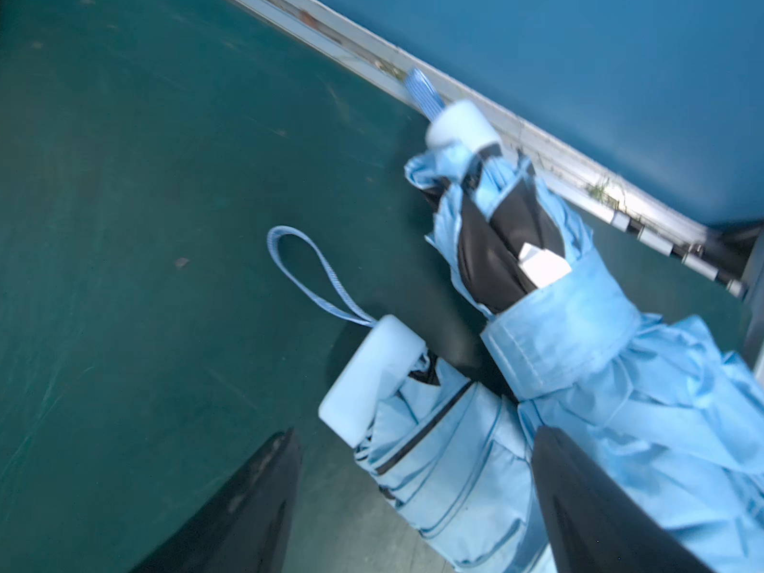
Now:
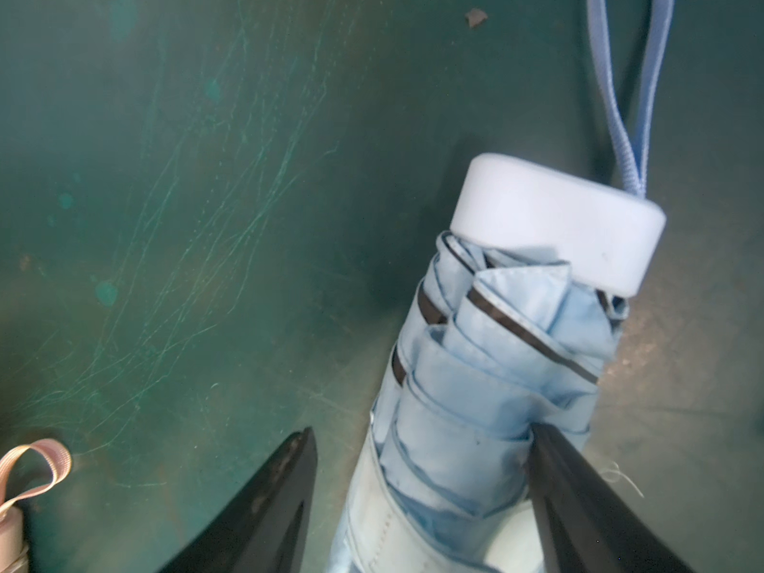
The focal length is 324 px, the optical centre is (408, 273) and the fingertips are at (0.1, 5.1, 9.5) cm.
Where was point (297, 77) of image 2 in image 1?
[58, 323]
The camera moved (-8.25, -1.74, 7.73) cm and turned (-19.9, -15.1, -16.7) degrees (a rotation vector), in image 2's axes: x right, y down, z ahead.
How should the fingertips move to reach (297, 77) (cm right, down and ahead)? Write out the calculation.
In image 1: (58, 323)
Lens distortion: small
Corrected for the turn = (58, 323) rotated by (19.9, 15.1, 16.7) degrees = (207, 135)
Shift in x = 207 - 297 = -90 px
Pixels from centre = 207 - 408 = -201 px
Depth = (focal length * move right - pixels from centre * move ahead) / shift = (324 * (-8.25) - (-201) * 7.73) / (-90) = (-2673 - (-1553.73)) / (-90) = -1119.27 / (-90) = 12.4 cm
Right of the camera ≈ -4.3 cm
Down from the camera ≈ -7.0 cm
Offset = (right, down, depth) - fingertips = (-4.3, -7.0, 12.4) - (0.1, 5.1, 9.5) = (-4.4, -12.1, 2.9) cm
Between the fingers? no
